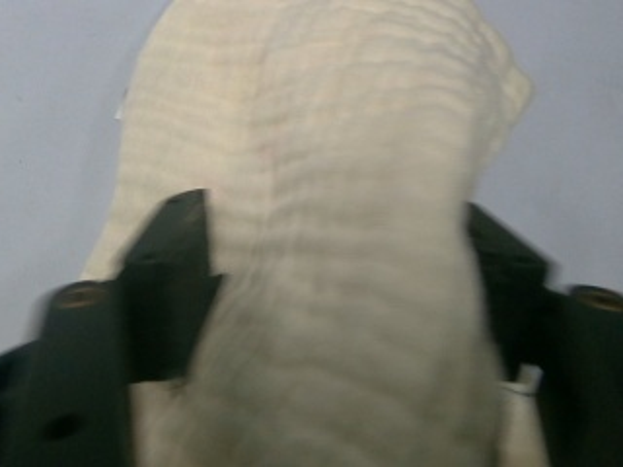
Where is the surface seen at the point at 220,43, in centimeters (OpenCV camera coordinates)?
(-3.3, -7.0, 15.3)

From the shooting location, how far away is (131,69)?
0.490ft

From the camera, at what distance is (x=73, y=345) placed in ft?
0.200

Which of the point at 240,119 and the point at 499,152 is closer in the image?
the point at 240,119

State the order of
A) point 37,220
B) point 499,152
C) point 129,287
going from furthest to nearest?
point 499,152 → point 37,220 → point 129,287

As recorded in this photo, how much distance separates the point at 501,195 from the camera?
0.163 metres

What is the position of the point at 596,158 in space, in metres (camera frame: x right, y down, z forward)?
(0.114, -0.030, 0.174)

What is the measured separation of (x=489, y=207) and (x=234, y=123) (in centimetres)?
9.8

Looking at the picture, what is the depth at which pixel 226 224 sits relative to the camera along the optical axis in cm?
12.7

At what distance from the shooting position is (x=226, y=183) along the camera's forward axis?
0.440 feet

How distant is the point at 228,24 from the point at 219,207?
2.91 inches

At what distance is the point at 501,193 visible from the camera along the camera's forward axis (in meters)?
0.163

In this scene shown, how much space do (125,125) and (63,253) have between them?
48mm

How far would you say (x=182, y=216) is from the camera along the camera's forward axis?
9.3 centimetres

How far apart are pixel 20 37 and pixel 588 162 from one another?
0.222m

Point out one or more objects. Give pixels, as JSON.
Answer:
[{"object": "cloth", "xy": [324, 195]}]

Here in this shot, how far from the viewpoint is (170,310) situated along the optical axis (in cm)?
7.8

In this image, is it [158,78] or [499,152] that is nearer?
[158,78]
